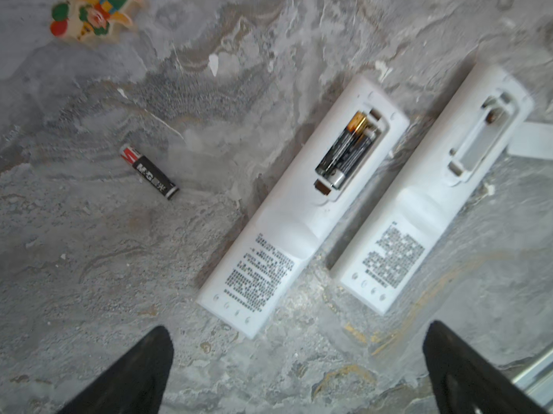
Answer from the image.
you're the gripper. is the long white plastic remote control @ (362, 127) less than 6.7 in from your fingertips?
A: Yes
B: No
A
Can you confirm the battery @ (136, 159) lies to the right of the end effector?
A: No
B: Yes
A
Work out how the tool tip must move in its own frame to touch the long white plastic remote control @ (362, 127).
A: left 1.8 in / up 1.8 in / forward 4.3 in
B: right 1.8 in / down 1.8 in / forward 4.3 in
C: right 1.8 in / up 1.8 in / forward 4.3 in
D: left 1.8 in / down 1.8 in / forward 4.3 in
C
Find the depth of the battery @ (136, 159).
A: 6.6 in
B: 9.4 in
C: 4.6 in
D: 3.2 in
A
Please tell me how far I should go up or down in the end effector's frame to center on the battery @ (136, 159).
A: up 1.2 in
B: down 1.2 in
A
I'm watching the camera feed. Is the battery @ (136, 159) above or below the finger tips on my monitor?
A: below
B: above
B
